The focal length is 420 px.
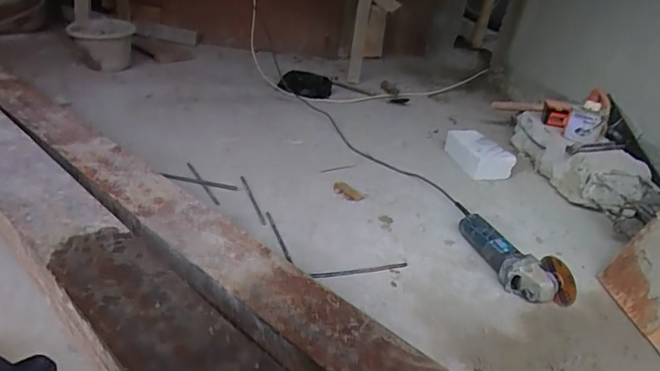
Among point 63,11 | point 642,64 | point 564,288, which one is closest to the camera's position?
point 564,288

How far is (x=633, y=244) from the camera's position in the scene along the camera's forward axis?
32.93 inches

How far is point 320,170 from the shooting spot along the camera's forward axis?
1179mm

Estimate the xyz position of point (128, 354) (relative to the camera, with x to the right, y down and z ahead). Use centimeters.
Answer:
(-22.2, 18.6, 46.7)

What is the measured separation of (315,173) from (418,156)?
38.4 cm

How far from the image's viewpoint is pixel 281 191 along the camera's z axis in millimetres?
1111

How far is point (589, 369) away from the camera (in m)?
0.708

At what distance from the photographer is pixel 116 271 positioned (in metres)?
0.568

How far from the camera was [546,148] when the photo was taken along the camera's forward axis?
1.247 m

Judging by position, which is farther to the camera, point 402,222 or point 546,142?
point 546,142

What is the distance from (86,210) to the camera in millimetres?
674

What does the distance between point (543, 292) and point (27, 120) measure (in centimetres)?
118.8

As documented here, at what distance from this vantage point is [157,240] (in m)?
0.720

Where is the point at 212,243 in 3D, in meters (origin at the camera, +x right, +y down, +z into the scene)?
(-0.201, 0.099, 0.726)

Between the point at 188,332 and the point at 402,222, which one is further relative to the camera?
the point at 402,222

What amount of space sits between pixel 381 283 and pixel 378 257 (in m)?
0.065

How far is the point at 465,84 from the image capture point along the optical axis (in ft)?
6.671

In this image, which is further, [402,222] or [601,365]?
[402,222]

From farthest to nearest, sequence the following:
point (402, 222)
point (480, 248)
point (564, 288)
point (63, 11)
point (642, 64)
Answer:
point (63, 11) > point (642, 64) > point (402, 222) > point (480, 248) > point (564, 288)

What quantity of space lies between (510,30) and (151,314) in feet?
5.919

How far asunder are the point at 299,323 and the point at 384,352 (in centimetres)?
12.4

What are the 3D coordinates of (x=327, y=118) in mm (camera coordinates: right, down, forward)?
(-9, -227, 1439)

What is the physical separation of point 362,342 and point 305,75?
123.7 cm
